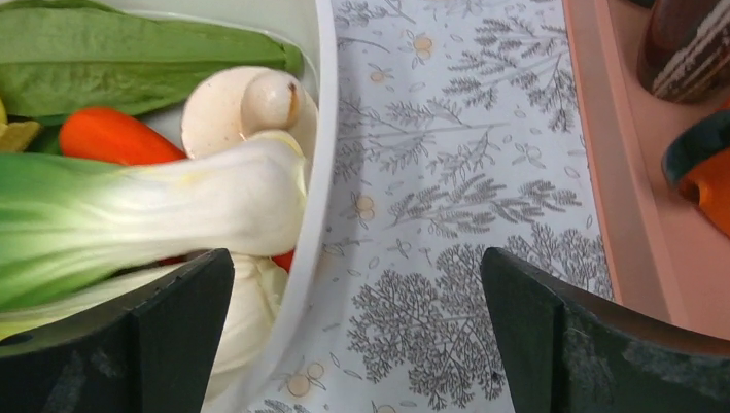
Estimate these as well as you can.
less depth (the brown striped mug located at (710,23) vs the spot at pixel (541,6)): The brown striped mug located at (710,23).
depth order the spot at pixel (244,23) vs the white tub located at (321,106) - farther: The spot at pixel (244,23).
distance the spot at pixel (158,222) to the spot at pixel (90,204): 0.033 metres.
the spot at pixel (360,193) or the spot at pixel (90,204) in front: The spot at pixel (90,204).
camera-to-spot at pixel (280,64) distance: 0.286 metres.
